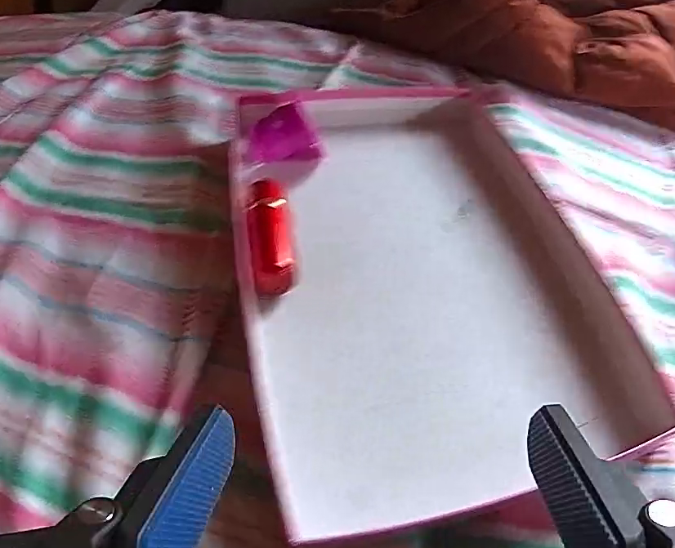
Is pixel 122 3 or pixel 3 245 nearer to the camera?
pixel 3 245

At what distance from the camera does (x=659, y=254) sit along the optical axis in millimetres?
318

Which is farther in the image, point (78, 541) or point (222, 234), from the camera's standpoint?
point (222, 234)

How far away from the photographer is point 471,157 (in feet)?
1.167

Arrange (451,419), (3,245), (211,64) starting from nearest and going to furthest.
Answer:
(451,419)
(3,245)
(211,64)

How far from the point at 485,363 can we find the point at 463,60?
340 millimetres

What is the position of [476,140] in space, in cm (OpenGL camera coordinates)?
(10.4, 10.2, -36.1)

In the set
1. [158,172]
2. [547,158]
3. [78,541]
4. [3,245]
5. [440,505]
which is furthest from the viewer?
[547,158]

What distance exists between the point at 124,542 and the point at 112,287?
218 millimetres

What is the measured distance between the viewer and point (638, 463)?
0.675ft

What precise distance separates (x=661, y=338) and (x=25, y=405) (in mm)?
362

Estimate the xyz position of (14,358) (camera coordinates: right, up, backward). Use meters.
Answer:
(-0.175, -0.045, -0.227)

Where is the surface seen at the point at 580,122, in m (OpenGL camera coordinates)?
(0.232, 0.147, -0.429)

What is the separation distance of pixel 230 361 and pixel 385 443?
0.269 ft

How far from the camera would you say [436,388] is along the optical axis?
232 millimetres

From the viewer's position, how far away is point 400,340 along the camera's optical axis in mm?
249

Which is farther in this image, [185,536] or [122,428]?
[122,428]

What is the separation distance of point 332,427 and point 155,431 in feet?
0.259

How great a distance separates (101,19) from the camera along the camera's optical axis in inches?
21.00

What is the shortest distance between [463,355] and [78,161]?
0.305 meters

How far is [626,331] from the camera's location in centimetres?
23.0

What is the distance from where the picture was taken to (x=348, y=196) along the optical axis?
31.9cm

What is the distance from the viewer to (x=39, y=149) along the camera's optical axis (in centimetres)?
33.4
